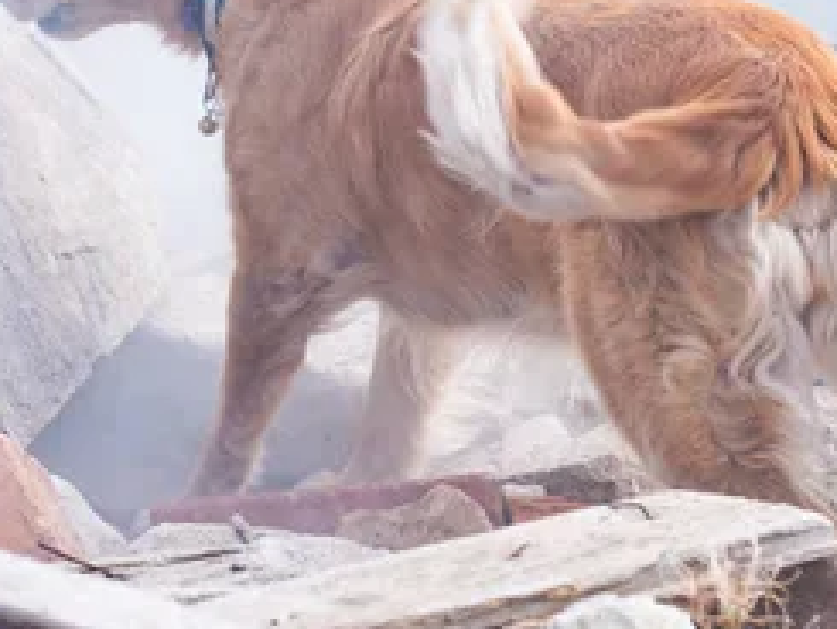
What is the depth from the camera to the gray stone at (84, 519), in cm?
415.2
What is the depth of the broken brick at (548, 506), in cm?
381.2
